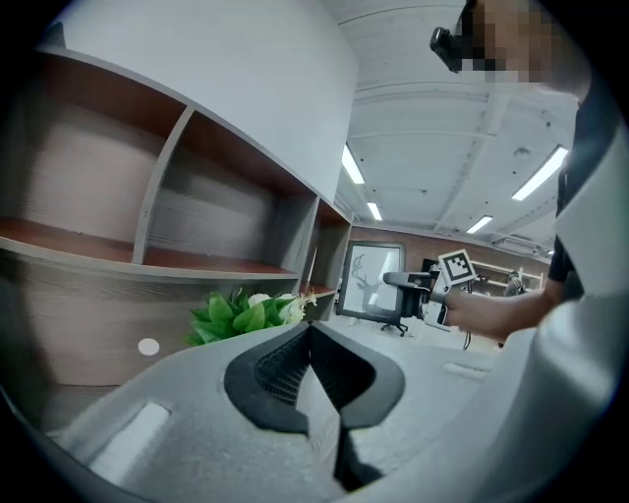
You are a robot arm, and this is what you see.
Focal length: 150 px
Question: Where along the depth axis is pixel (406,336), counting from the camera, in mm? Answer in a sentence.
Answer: Pixel (406,336) sits 2192 mm from the camera.

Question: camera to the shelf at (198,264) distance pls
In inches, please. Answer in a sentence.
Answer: Seen from the camera, the shelf at (198,264) lies at a depth of 7.7 in.

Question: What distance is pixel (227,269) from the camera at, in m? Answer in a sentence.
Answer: The depth of pixel (227,269) is 0.225 m.

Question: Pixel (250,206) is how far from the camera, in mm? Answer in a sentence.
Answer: From the viewpoint of this photo, pixel (250,206) is 356 mm away.

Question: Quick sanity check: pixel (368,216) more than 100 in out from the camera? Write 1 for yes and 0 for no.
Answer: 1

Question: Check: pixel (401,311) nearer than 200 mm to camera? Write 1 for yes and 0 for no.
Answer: 0

